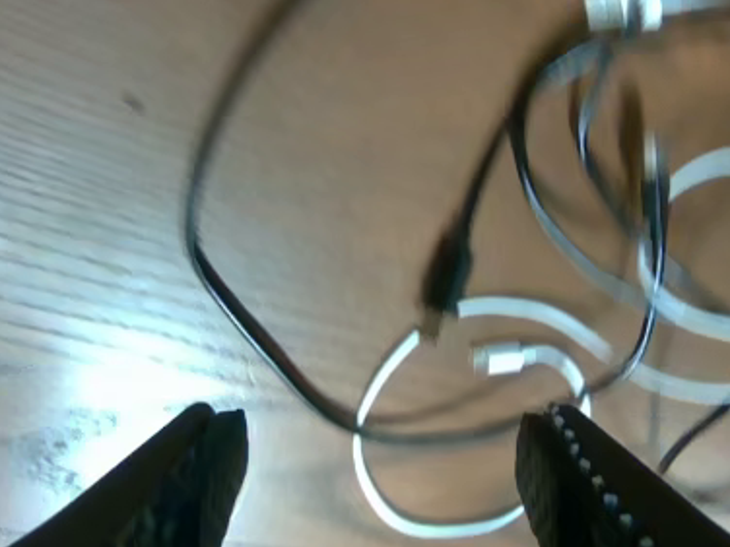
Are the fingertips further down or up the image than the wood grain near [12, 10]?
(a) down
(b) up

(a) down

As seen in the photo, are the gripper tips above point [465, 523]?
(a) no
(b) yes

(b) yes

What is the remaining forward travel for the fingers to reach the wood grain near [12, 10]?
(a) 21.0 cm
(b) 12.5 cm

(b) 12.5 cm

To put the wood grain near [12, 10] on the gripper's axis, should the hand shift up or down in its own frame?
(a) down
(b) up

(b) up

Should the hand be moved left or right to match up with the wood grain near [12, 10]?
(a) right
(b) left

(b) left

